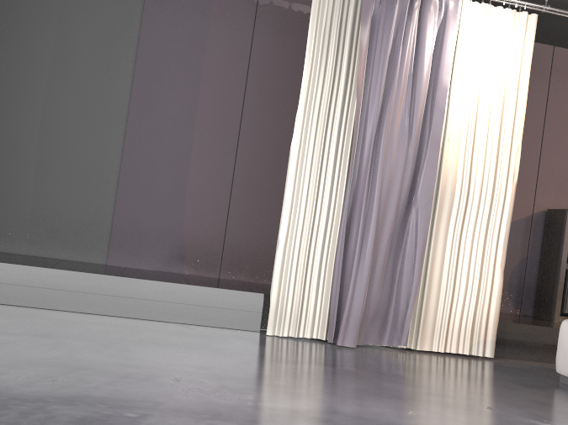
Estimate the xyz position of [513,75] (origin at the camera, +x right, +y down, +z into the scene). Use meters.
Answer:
(1.87, -1.12, 6.05)

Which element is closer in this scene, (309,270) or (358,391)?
(358,391)

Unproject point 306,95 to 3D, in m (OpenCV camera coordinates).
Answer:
(0.17, -0.90, 5.72)

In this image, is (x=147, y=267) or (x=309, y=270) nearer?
(x=309, y=270)

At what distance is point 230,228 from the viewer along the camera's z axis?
6.76m

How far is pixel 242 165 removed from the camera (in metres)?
6.79

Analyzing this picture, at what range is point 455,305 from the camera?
5.96m

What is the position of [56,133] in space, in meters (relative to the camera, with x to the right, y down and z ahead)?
(-1.97, -0.68, 6.48)

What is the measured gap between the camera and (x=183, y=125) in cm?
668

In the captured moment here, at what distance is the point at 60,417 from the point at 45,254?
392cm

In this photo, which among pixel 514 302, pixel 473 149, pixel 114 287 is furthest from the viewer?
pixel 514 302

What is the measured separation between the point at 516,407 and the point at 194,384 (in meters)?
1.81

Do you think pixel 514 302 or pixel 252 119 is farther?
pixel 514 302

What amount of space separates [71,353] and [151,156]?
2.92 metres

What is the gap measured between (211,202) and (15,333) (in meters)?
2.67

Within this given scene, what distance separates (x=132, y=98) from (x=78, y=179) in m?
0.85

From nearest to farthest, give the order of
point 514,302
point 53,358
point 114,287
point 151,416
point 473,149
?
point 151,416, point 53,358, point 114,287, point 473,149, point 514,302

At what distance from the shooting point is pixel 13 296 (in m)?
5.44

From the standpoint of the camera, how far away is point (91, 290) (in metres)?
5.55

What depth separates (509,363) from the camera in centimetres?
594

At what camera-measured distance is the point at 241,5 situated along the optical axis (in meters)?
6.78

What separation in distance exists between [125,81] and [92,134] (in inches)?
21.9

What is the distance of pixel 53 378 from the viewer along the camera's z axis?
3.37 m
